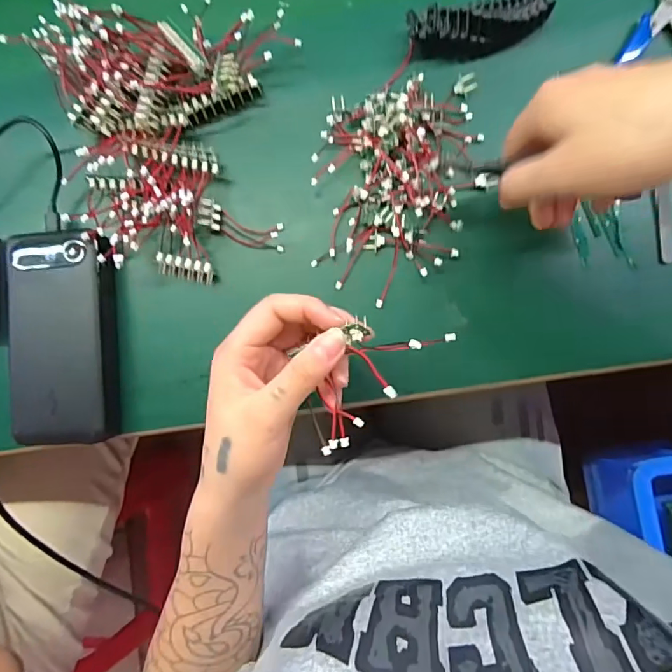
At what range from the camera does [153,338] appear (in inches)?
14.84

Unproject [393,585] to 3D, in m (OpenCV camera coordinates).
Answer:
(0.036, 0.156, 0.286)

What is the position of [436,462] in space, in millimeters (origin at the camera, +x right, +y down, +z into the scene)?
(98, 123, 452)

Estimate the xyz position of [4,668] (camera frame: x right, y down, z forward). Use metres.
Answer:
(-0.278, 0.278, 0.371)

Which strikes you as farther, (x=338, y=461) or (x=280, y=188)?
(x=338, y=461)

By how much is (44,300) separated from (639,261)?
1.399 ft

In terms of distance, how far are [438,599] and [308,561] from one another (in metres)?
0.145

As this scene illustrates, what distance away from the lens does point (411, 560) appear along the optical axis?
1.096 feet

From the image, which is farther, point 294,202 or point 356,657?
point 294,202

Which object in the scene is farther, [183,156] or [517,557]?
[183,156]

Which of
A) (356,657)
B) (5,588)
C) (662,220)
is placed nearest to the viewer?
(356,657)

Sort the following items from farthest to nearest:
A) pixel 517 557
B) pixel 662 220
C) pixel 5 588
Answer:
pixel 5 588
pixel 662 220
pixel 517 557

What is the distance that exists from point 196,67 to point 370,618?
1.214 ft

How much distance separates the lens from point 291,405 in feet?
0.806

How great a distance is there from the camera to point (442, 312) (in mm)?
339

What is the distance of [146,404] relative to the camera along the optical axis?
0.372m

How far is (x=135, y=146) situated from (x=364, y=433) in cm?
33.6

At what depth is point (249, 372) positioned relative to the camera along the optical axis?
0.848ft

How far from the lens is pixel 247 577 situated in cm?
30.6

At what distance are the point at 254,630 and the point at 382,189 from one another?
1.096 ft

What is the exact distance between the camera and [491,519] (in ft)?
1.071

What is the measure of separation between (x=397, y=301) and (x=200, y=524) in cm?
19.9

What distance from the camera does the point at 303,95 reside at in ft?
1.201
